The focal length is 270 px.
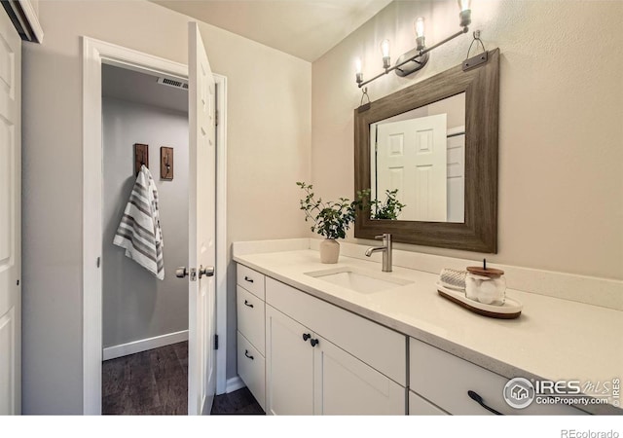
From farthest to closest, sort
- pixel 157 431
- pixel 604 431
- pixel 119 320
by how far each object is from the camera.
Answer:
pixel 119 320
pixel 157 431
pixel 604 431

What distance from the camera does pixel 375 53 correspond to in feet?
5.19

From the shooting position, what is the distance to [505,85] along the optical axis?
1.05 meters

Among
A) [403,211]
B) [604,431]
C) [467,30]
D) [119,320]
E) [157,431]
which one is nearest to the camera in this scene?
[604,431]

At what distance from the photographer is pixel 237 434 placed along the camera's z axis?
59 centimetres

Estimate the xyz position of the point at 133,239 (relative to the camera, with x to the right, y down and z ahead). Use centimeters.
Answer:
(-142, 17, 213)

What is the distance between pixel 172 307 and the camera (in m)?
2.40

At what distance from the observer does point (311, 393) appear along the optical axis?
3.49 ft

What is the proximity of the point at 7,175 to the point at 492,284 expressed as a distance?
5.90 ft

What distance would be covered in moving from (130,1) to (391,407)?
217cm

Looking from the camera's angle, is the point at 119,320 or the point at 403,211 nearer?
the point at 403,211

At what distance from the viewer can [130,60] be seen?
1412mm

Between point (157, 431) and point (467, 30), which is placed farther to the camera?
point (467, 30)

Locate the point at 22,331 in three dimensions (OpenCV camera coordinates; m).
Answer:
(-1.33, 0.52, 1.22)

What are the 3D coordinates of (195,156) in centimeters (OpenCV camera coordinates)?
(-48, -26, 109)

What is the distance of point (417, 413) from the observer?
2.24 ft

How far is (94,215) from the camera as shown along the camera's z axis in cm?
134

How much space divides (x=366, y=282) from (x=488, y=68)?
1071 millimetres

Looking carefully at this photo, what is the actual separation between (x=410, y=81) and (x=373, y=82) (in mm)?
264

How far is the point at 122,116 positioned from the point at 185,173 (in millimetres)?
633

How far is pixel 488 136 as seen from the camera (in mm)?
1089

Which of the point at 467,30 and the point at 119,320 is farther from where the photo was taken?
the point at 119,320

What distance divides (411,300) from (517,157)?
70 cm
